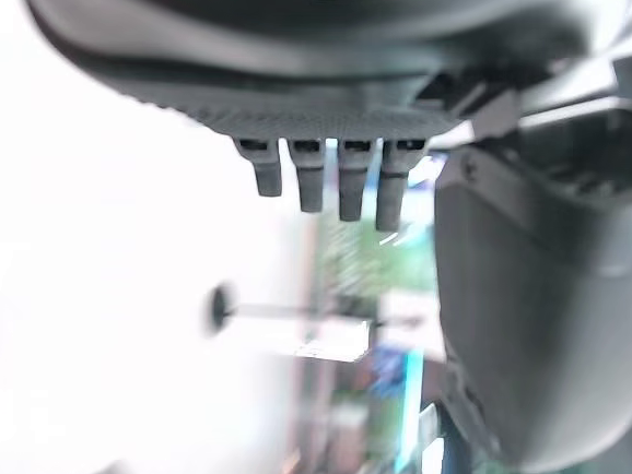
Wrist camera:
From where this photo was taken, how far away is the spot at pixel column 161, row 346? Answer in millimetres. Roughly is fine. Digits only. -> 1118
What's the as-the-crow-flies distance from the spot at pixel column 141, row 424 to the spot at pixel column 476, row 92? Answer in millimetres. Roughly is fine. Digits only. -> 1312
How far from the camera would you say the spot at pixel column 476, row 92 is? Answer in millimetres. Roughly is fine. Digits only. -> 58
In this image, which is closer: the spot at pixel column 6, row 339 or the spot at pixel column 600, row 317? -> spot at pixel column 600, row 317
